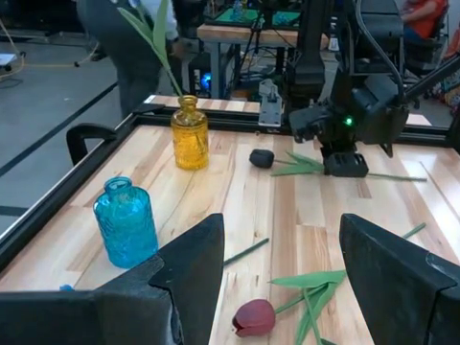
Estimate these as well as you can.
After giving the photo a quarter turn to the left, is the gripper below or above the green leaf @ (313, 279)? Below.
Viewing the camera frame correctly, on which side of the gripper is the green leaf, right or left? Right.
